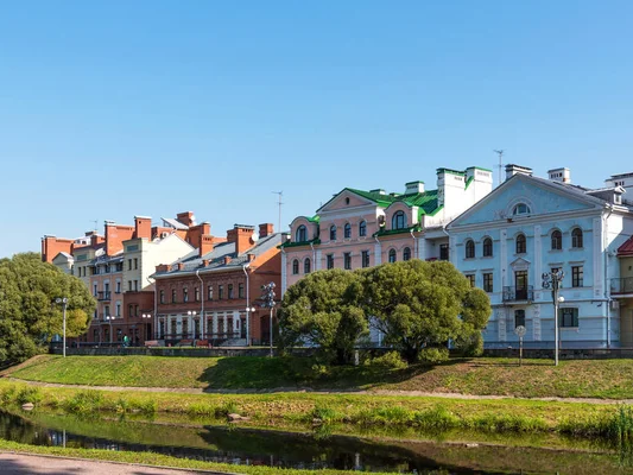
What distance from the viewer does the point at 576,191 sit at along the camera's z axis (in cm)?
5562

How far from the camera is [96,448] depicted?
36.4 m

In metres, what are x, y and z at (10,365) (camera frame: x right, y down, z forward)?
(-23.65, 9.86, 72.82)

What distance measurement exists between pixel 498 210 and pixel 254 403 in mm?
21839

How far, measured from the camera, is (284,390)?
51.9 meters

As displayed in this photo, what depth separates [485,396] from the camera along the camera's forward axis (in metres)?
44.5

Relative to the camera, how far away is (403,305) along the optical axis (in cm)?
4805

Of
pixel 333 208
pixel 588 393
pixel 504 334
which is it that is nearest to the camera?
pixel 588 393

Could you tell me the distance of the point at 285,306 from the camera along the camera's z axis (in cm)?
5308

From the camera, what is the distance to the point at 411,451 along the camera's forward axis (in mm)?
34652

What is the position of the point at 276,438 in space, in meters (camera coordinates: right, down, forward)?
(-1.66, 8.29, 38.74)

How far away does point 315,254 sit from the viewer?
234 feet

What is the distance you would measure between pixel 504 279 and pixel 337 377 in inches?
544

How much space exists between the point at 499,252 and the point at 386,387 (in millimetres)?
14982

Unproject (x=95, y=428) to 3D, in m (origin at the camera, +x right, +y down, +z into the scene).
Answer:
(-10.27, 8.87, 43.83)

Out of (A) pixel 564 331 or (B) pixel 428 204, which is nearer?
(A) pixel 564 331

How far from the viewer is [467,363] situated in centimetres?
4892

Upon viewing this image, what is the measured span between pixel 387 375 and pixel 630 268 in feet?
52.3

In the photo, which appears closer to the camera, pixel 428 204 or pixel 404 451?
pixel 404 451

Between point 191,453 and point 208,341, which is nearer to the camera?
point 191,453

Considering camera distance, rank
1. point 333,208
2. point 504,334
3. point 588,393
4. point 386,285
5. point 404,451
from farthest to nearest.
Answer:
point 333,208 → point 504,334 → point 386,285 → point 588,393 → point 404,451

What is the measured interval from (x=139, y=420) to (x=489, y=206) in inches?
1042

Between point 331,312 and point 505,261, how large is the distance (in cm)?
1418
